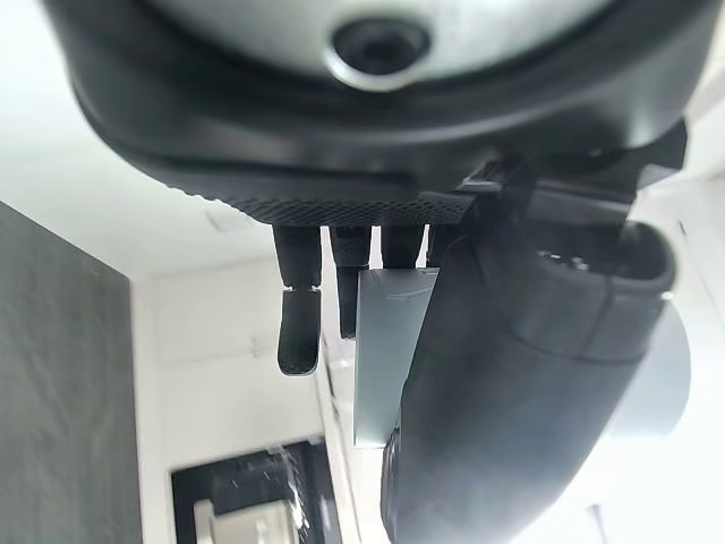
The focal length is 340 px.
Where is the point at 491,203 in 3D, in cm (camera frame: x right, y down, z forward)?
(2.0, -1.5, 6.2)

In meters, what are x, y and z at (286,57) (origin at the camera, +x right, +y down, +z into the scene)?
(-0.012, -0.031, 0.046)

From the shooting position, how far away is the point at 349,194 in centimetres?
6.3

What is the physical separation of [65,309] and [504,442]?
1.49 m

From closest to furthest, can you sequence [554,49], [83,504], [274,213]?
[554,49]
[274,213]
[83,504]

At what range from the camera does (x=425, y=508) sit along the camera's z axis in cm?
8.2

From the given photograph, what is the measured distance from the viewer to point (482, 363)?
0.218ft

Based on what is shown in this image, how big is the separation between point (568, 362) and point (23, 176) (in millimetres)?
1292

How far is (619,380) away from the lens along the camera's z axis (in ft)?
0.20

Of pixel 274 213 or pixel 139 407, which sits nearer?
pixel 274 213

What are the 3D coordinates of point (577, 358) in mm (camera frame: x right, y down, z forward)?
(34, 13, 60)

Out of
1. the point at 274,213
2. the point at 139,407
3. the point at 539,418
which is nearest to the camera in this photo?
the point at 539,418

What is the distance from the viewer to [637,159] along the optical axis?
0.178 ft

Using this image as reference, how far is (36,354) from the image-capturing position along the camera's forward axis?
3.213 feet

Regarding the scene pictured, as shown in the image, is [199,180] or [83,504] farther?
[83,504]

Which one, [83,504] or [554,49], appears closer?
[554,49]

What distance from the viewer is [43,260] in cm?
106.5

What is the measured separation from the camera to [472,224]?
0.07 metres

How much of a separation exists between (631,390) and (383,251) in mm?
99

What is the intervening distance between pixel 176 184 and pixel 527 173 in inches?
2.47

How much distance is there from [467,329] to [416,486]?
44 mm

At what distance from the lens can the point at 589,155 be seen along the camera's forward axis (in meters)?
0.05

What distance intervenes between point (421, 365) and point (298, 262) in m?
0.08
